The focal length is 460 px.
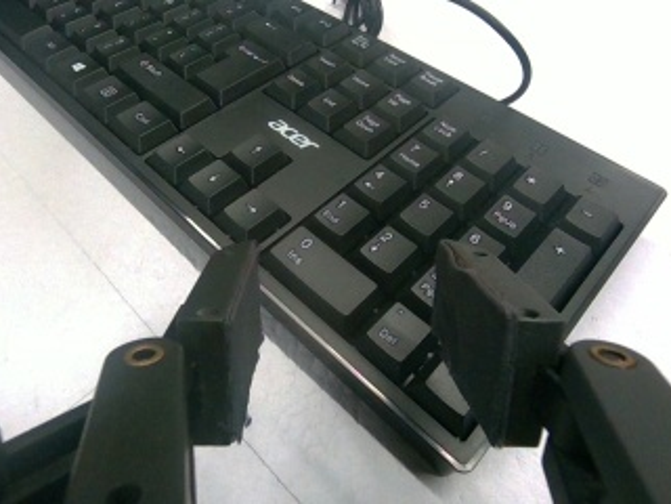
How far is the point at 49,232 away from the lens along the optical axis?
0.516 ft

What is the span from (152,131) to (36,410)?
0.326 feet

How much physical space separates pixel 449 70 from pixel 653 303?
144 millimetres

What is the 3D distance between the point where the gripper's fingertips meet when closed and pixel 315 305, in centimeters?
2.1

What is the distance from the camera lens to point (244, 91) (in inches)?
7.27

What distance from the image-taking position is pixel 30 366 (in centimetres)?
12.8

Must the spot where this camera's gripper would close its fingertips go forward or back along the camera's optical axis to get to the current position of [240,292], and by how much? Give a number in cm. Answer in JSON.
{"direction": "back", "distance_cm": 3.5}

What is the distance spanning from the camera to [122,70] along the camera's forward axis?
0.605 ft

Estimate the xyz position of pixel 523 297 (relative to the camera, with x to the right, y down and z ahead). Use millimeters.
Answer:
(30, 7, 76)

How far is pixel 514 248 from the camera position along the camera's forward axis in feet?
0.486

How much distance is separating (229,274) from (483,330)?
0.149ft

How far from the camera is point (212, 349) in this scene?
6.9cm

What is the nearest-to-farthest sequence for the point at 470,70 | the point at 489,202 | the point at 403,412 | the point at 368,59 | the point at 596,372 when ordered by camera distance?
1. the point at 596,372
2. the point at 403,412
3. the point at 489,202
4. the point at 368,59
5. the point at 470,70

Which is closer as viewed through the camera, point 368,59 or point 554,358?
point 554,358

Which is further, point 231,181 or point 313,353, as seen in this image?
point 231,181

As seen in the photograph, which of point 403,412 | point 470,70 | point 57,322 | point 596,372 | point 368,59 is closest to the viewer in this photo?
point 596,372

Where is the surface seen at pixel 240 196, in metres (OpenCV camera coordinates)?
(-0.033, -0.019, 0.154)

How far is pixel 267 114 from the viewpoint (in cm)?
17.7

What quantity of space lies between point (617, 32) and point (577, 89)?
0.253ft

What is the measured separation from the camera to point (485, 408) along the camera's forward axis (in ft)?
0.255

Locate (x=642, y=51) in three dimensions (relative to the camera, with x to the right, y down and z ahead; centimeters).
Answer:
(17.4, -11.4, 26.9)

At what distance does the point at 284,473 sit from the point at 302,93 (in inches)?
5.38

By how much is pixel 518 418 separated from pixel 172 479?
0.175 feet

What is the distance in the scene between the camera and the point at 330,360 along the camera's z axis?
0.126m

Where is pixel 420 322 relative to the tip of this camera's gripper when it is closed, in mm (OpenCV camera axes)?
(21, 13, 14)

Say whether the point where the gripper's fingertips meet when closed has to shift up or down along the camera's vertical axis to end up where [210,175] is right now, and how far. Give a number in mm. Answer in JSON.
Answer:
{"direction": "up", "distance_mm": 32}

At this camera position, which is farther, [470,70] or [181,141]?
[470,70]
